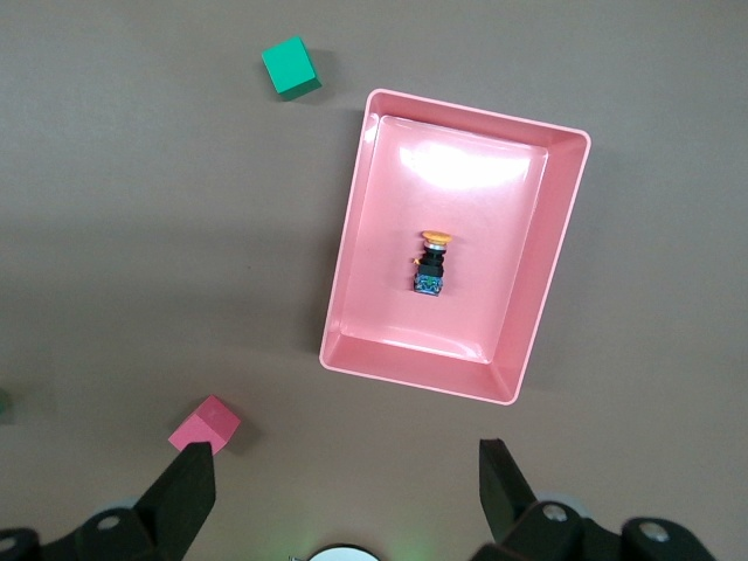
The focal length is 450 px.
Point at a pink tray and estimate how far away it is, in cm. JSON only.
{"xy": [486, 178], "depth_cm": 57.7}
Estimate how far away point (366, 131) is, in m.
0.503
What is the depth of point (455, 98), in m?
0.560
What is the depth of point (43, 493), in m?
0.721
